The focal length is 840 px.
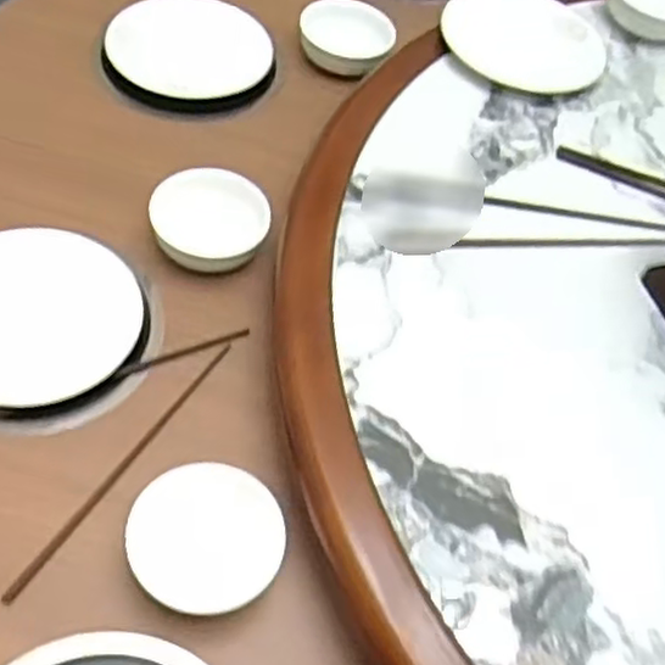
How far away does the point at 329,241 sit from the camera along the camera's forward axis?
2.486 feet

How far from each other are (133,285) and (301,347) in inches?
7.28

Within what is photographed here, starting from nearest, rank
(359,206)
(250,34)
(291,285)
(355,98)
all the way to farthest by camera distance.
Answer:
(291,285) → (359,206) → (355,98) → (250,34)

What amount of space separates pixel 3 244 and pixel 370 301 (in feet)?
1.110

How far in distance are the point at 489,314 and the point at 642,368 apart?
0.458 ft

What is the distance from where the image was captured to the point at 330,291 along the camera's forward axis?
0.728 meters

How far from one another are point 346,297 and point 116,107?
1.235 feet

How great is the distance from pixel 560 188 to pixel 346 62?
31.5 cm

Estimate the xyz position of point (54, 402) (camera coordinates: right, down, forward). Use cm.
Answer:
(-23.3, 5.9, 69.9)

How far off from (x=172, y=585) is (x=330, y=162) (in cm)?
42.3

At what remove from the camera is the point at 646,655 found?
58.6cm

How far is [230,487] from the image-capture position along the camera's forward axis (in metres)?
0.629

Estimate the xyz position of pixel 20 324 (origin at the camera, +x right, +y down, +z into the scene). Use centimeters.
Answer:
(-26.9, -0.7, 72.3)

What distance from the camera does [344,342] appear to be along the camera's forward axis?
2.286ft

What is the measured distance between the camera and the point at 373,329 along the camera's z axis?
711 mm

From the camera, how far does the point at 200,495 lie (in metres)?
0.622

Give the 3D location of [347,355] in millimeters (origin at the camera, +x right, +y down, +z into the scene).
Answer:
(12, 19, 691)

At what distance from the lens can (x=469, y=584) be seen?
58.8cm

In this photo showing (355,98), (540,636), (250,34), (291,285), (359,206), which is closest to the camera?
(540,636)

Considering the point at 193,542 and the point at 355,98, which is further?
the point at 355,98

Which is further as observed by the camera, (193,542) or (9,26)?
(9,26)

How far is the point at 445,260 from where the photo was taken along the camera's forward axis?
76.9 centimetres

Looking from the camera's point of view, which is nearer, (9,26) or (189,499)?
(189,499)
